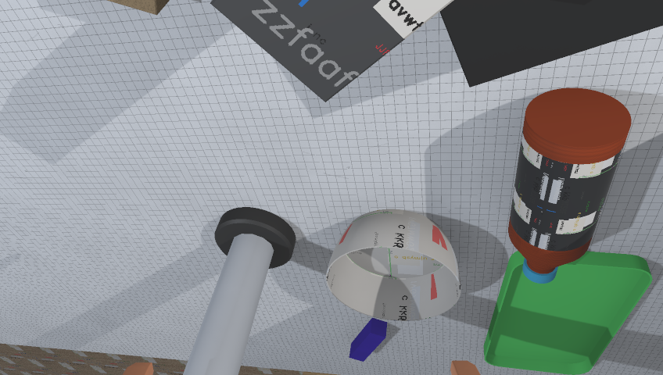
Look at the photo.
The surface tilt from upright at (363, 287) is 12 deg.
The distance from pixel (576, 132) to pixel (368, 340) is 0.425m.
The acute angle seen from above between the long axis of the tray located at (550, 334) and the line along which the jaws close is 84 deg.
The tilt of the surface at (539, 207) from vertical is 56 deg.
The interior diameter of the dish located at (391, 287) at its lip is 0.132m.
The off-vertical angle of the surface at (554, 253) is 87 deg.
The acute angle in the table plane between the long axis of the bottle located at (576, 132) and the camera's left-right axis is 81 deg.
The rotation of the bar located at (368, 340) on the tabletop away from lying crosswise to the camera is 73 deg.
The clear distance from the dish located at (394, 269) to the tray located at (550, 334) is 0.057m.
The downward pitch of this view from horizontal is 43 deg.
